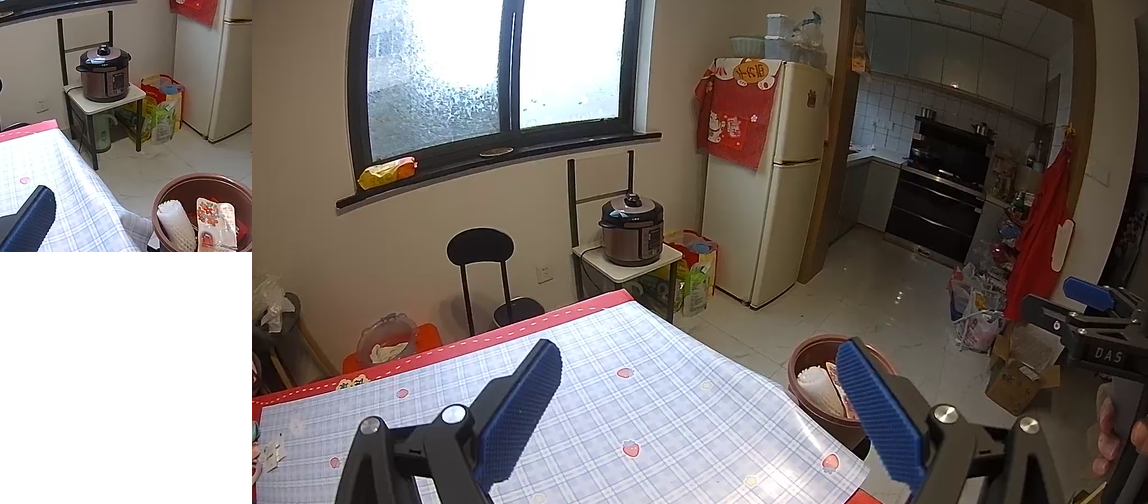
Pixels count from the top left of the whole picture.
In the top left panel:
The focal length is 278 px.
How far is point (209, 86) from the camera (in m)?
1.770
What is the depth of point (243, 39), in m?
1.620
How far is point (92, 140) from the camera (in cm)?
157.5
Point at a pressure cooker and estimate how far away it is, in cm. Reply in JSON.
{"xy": [103, 73], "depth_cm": 140.7}
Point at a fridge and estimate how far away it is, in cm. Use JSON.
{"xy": [234, 33], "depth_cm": 153.9}
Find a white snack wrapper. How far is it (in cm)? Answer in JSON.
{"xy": [217, 226], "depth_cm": 60.4}
